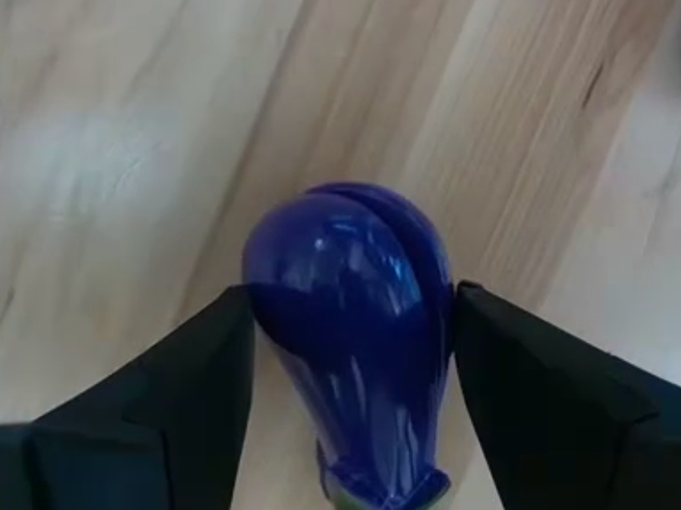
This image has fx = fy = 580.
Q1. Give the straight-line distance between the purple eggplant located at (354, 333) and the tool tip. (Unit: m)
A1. From the fingertips, the distance to the purple eggplant located at (354, 333) comes to 0.013 meters.

